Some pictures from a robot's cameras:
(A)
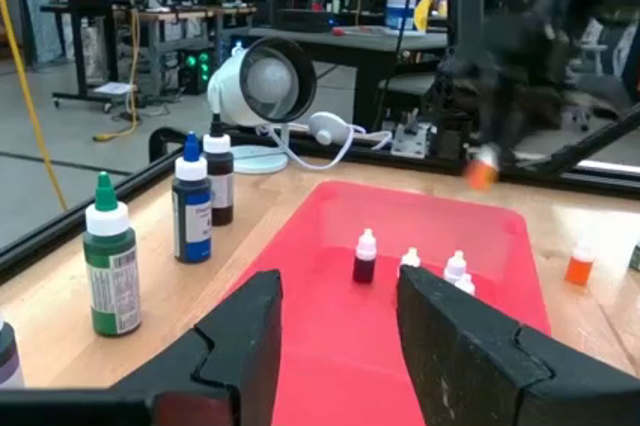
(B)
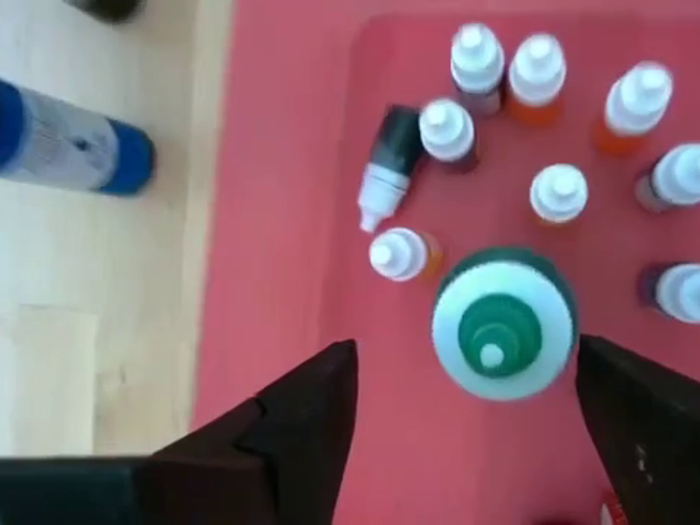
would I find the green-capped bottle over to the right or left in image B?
right
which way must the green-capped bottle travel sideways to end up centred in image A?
right
